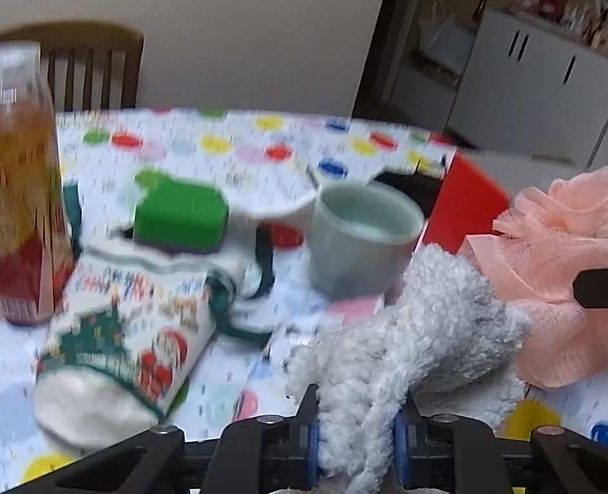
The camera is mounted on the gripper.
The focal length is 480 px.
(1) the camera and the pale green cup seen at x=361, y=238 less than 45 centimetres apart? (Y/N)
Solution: Y.
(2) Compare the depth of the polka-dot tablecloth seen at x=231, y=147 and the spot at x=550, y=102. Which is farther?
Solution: The spot at x=550, y=102.
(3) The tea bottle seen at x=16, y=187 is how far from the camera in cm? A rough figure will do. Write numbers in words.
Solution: Twenty-five centimetres.
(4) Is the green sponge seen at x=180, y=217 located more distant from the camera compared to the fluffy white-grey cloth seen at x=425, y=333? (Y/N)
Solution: Y.
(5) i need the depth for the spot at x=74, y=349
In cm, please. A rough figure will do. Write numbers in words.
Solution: Twenty-five centimetres.
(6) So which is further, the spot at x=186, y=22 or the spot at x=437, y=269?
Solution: The spot at x=186, y=22.
